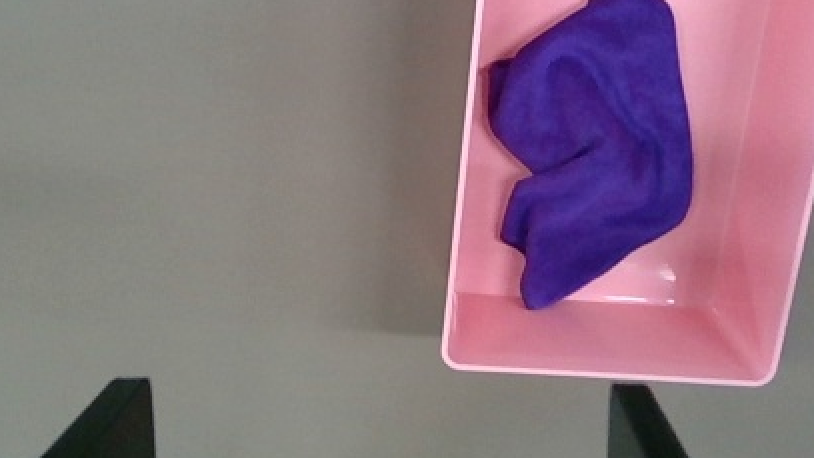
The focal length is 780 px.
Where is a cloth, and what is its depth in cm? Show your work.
Position in the image: (595, 143)
Edges: (577, 10), (605, 273)
Apparent size = √((605 - 577)² + (273 - 10)²) = 264 px
Physical size ≈ 20.8 cm
Depth = focal length · physical size / apparent size = 780 · 20.8 / 264 = 61.5 cm
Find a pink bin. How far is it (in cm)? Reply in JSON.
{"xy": [657, 345], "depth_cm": 58.0}
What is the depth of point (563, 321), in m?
0.601
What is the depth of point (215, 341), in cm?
63.3
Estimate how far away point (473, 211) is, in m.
0.611
